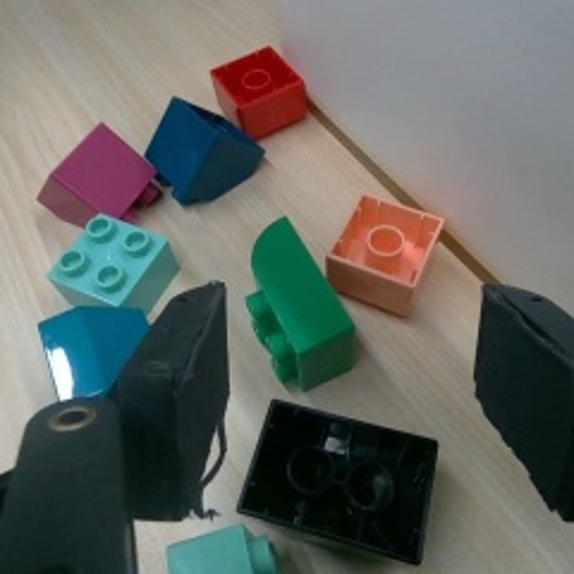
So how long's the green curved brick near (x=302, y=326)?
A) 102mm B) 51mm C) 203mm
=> B
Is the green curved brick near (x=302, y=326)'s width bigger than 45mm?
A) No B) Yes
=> A
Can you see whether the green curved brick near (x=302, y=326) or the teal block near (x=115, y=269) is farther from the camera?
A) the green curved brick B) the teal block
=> B
